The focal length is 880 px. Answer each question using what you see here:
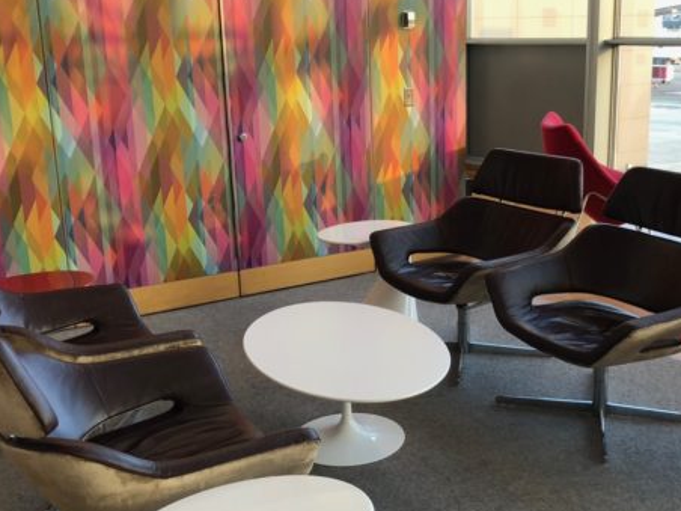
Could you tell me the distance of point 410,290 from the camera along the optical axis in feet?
12.6

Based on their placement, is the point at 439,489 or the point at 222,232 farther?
the point at 222,232

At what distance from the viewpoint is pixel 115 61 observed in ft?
15.1

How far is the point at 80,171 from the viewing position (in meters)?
4.63

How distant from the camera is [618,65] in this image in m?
6.13

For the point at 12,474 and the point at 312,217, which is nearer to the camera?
the point at 12,474

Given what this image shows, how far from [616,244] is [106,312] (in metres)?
2.09

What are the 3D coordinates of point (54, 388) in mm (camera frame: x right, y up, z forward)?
(-808, -378, 2602)

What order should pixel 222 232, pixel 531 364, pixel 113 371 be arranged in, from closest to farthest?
pixel 113 371
pixel 531 364
pixel 222 232

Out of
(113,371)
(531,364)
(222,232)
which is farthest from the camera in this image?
(222,232)

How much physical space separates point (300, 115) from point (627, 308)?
2.14 meters

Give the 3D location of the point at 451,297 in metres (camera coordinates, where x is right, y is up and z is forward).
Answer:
(0.46, -0.18, 3.67)

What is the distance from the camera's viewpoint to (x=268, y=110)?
504 centimetres

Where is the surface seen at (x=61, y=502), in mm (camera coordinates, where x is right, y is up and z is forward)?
(-652, -580, 2143)

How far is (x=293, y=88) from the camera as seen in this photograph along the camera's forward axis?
5078 mm

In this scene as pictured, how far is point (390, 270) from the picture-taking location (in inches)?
159

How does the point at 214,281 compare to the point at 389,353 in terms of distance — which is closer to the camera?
the point at 389,353

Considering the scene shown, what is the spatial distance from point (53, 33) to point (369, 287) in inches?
86.5

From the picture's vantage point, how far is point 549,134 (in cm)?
515

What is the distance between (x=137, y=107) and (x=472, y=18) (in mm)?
3373

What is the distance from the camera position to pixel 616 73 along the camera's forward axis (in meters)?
6.15

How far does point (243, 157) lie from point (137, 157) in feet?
1.91

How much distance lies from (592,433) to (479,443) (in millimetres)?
438
